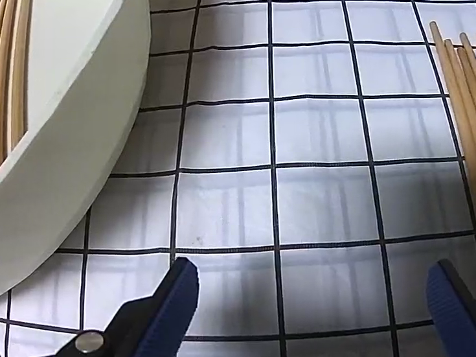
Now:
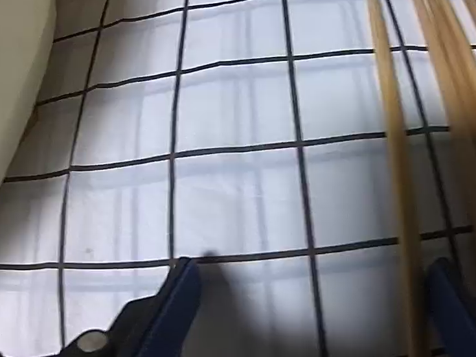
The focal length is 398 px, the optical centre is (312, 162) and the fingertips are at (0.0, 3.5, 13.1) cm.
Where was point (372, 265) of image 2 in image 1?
[425, 252]
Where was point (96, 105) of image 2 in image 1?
[198, 118]
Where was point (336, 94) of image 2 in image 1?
[396, 128]
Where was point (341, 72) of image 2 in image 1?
[399, 111]
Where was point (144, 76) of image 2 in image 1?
[240, 99]
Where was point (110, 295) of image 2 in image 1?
[219, 274]
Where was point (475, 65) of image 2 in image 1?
out of view
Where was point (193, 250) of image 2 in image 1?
[294, 238]
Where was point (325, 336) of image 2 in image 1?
[392, 303]
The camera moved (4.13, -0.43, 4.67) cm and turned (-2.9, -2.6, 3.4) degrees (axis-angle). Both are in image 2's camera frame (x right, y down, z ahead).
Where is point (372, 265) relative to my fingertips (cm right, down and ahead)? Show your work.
In image 1: (425, 252)
Lens distortion: too large to triangulate
Depth by eye ≈ 12.5 cm
Right of the camera = (x - centre x) · depth / focal length = (372 - 312) · 12.5 / 398 = 1.9 cm
Down from the camera = (y - centre y) · depth / focal length = (265 - 162) · 12.5 / 398 = 3.2 cm
From the fingertips = (right, down, depth) - fingertips = (1.9, 3.2, 12.5) - (0.0, 3.5, 13.1) = (1.9, -0.3, -0.6) cm
If I closed now, would that point be between the fingertips? yes
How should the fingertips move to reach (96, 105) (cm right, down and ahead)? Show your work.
In image 1: (198, 118)
Lens distortion: too large to triangulate
Depth by eye ≈ 15.2 cm
Right of the camera ≈ -9.3 cm
Down from the camera ≈ -2.5 cm
From the fingertips = (right, down, depth) - fingertips = (-9.3, -2.5, 15.2) - (0.0, 3.5, 13.1) = (-9.3, -6.0, 2.1) cm
If I closed now, would that point be between the fingertips? no
